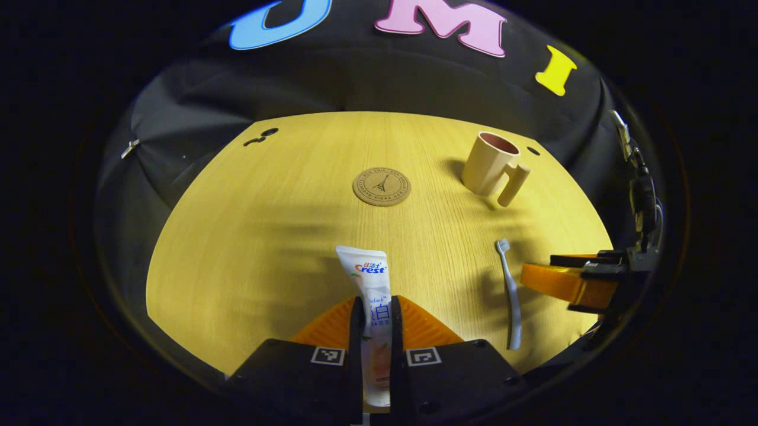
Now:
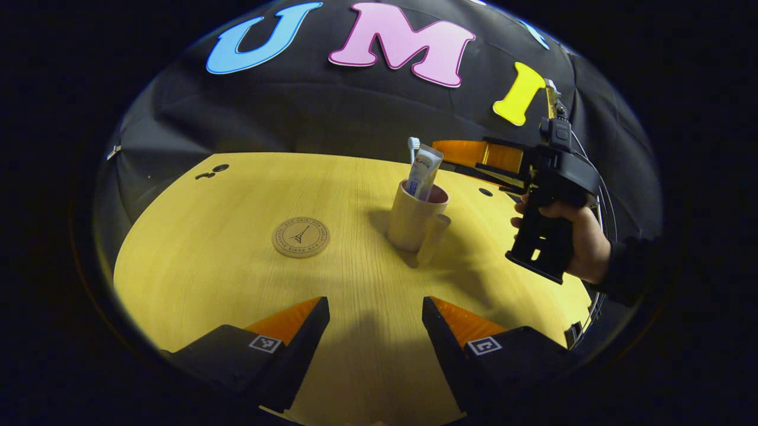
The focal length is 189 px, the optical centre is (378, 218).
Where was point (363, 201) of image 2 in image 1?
[430, 151]
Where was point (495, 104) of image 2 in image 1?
[537, 74]
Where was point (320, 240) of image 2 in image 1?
[402, 188]
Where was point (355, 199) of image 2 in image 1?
[423, 150]
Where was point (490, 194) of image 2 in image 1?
[537, 153]
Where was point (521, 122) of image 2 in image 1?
[562, 93]
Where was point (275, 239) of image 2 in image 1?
[357, 189]
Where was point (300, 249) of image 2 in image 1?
[386, 197]
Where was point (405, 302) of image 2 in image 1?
[485, 245]
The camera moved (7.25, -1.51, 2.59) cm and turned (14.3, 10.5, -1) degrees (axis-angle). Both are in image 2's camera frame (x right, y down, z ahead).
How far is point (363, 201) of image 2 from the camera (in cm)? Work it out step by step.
Same point in image 1: (430, 151)
Lens distortion: too large to triangulate
Depth by eye ≈ 39.2 cm
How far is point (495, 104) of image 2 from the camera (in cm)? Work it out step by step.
Same point in image 1: (537, 74)
Lens distortion: too large to triangulate
Depth by eye ≈ 39.2 cm
